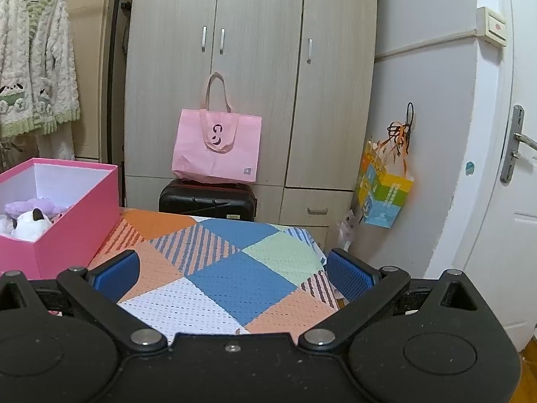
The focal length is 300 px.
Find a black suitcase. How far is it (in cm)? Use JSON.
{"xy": [183, 197], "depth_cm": 104.3}
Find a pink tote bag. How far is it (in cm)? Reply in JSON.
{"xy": [216, 148], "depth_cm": 107.9}
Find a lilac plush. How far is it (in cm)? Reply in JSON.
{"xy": [17, 208], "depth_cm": 41.7}
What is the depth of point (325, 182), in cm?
127.3
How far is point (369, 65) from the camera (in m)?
1.098
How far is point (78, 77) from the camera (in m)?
1.174
